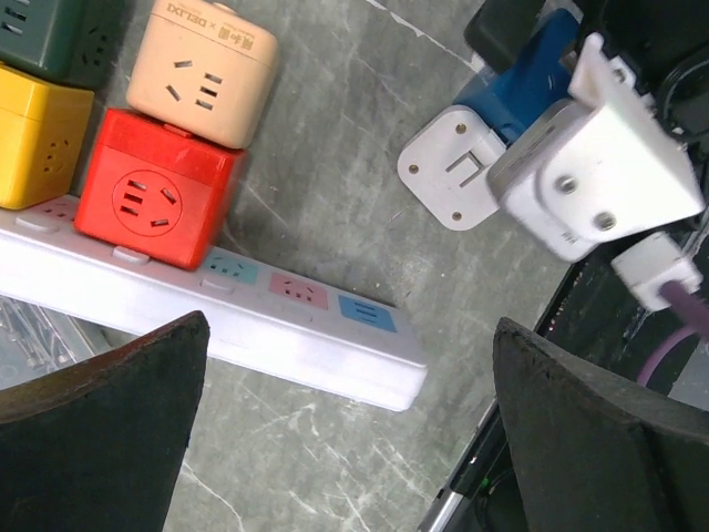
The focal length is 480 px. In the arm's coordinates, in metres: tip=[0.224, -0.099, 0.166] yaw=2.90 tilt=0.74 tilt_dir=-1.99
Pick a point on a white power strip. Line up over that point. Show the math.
White power strip: pixel (233, 311)
Where the gripper would land: (322, 256)
Error right in the picture ≈ -0.046 m
Error up in the picture ≈ -0.014 m
Picture right, in the arm's axes = (cos(yaw), sin(yaw)) = (cos(2.90), sin(2.90)) = (-0.971, 0.239)
Picture up, in the arm's axes = (-sin(yaw), cos(yaw)) = (-0.239, -0.971)
Move = error right · picture right + error up · picture up = -0.046 · (-0.971, 0.239) + (-0.014) · (-0.239, -0.971) = (0.048, 0.003) m
Target = tip + move = (0.224, -0.099) + (0.048, 0.003) = (0.272, -0.096) m
Length of the move = √(0.048² + 0.003²) = 0.048 m
Lined up before moving (within 0.02 m)? 0.048 ≥ 0.02, so no
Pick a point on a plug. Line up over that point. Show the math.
Plug: pixel (452, 166)
Where the gripper would land: (322, 256)
Error right in the picture ≈ 0.075 m
Error up in the picture ≈ 0.056 m
Picture right, in the arm's axes = (cos(yaw), sin(yaw)) = (cos(2.90), sin(2.90)) = (-0.971, 0.239)
Picture up, in the arm's axes = (-sin(yaw), cos(yaw)) = (-0.239, -0.971)
Move = error right · picture right + error up · picture up = 0.075 · (-0.971, 0.239) + 0.056 · (-0.239, -0.971) = (-0.086, -0.036) m
Target = tip + move = (0.224, -0.099) + (-0.086, -0.036) = (0.138, -0.135) m
Length of the move = √((-0.086)² + (-0.036)²) = 0.093 m
Lined up before moving (within 0.02 m)? 0.093 ≥ 0.02, so no
